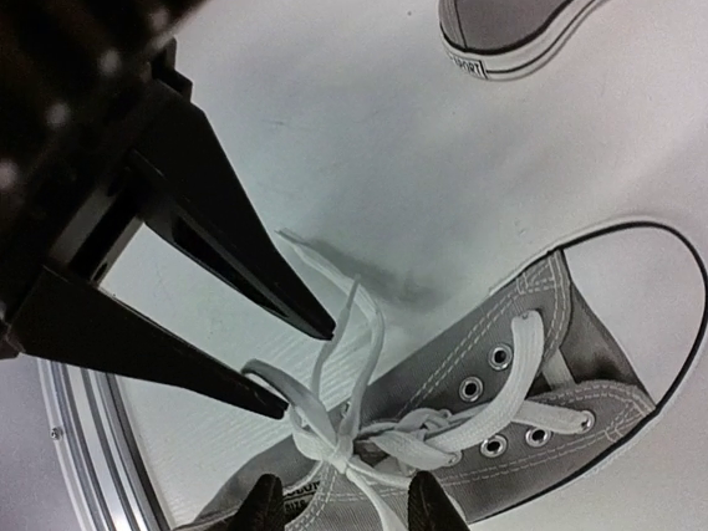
Input: Ranking the spot at pixel column 360, row 347 and the spot at pixel column 637, row 355 by distance from the camera, which comes out farther? Answer in a sentence.
Output: The spot at pixel column 360, row 347 sits farther back.
Input: does the spot at pixel column 503, row 280 sit further than 3.1 inches away from the lens
Return a boolean.
Output: True
Input: Which is nearer to us in this shot, the spot at pixel column 102, row 255 or the spot at pixel column 81, row 151? Answer in a sentence.
Output: That's the spot at pixel column 81, row 151.
Input: For this image, determine the depth of the spot at pixel column 684, row 264. Use inches. Tell me briefly.
Output: Roughly 5.1 inches from the viewpoint.
Input: the depth at the spot at pixel column 602, row 234? Use inches. Tell me briefly.
Output: Depth: 5.7 inches.
Input: How far apart, point to point, are the spot at pixel column 503, row 280 and the spot at pixel column 81, row 151? Use inches. Answer in a sentence.
Output: The distance is about 6.9 inches.
